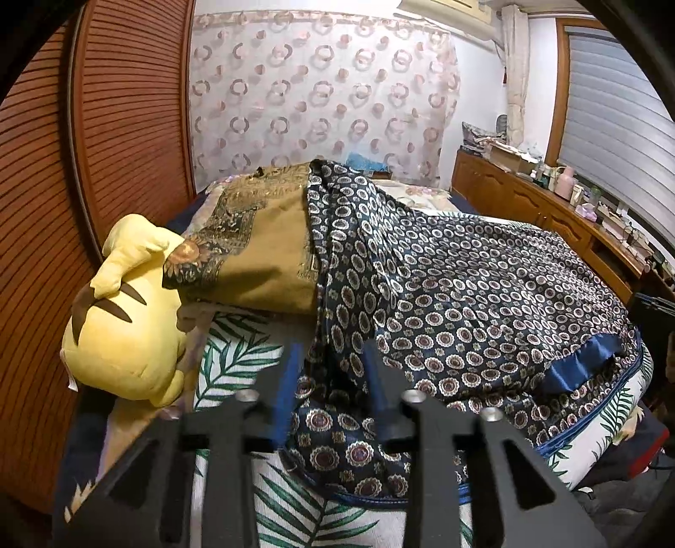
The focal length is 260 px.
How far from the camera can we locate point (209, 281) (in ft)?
0.582

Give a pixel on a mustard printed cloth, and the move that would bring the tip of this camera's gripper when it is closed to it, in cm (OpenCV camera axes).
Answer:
(261,261), offset (-5.1, -5.1, 6.1)

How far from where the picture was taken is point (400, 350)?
0.626 ft

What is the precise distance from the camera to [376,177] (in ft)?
6.161

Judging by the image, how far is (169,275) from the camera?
170 mm

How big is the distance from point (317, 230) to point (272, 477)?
193 mm

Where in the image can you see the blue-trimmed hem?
(590,362)

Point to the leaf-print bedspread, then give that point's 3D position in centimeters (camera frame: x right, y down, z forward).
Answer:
(236, 362), at (-7.1, 6.0, 18.1)

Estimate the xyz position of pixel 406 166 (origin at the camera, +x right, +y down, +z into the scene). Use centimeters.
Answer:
(67.0, -102.5, 207.0)

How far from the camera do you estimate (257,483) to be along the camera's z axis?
0.113 metres

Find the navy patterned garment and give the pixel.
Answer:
(464,303)

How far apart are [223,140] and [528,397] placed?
2287 millimetres

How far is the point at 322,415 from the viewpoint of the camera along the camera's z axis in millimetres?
138

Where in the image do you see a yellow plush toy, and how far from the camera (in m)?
(122,312), 0.318 m

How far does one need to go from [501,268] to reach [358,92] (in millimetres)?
2023

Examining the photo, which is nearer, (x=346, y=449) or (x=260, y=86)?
(x=346, y=449)

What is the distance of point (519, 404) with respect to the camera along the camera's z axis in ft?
0.471

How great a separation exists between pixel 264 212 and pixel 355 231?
3.92 inches

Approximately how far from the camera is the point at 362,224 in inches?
9.56

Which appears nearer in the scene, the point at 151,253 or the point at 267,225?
the point at 267,225

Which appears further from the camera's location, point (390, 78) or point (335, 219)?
point (390, 78)

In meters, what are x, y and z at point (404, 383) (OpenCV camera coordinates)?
(0.027, 0.036, 0.087)
